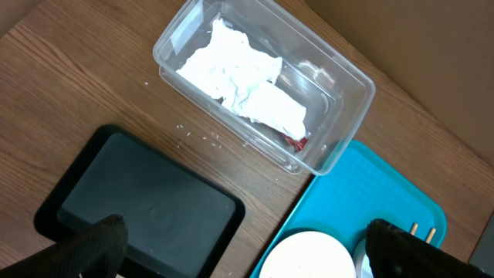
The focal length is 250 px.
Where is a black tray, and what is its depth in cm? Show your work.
Position in the image: (122, 180)
Edge pixels: (66, 172), (217, 260)
Size in the image = √((217 - 66)² + (260 - 172)²) = 175 px
Physical size ≈ 28.6 cm
Distance from the camera = focal length × physical size / size in the image = 250 × 28.6 / 175 = 40.9 cm
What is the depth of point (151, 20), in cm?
45.1
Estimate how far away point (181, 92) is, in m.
0.447
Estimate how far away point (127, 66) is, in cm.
43.5
